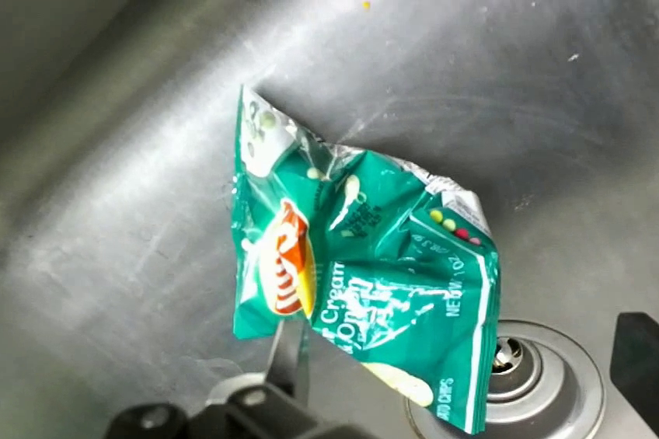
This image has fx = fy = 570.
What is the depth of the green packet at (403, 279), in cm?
25.0
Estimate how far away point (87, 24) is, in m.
0.22
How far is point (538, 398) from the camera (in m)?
0.34
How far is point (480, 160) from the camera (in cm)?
27.0
